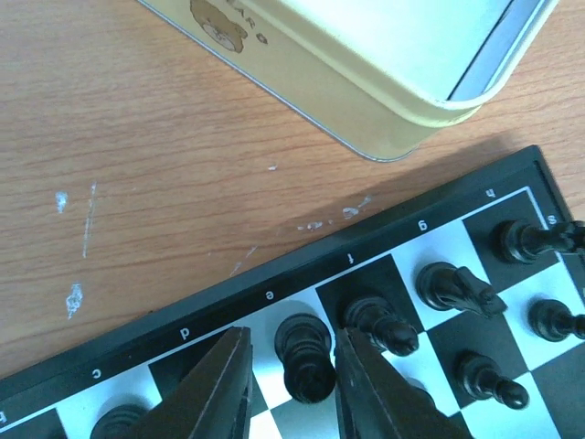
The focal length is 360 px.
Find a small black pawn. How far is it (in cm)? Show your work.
Pixel: (551, 319)
Edge pixels: (556, 300), (556, 341)
Apparent size = 341 - 300 = 41 px
Actual size ≈ 1.5 cm
Depth = focal length * actual size / apparent size = 360 * 1.5 / 41 = 13.2 cm
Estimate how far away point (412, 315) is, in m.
0.132
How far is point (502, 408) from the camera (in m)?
0.132
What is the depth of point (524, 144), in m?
0.162
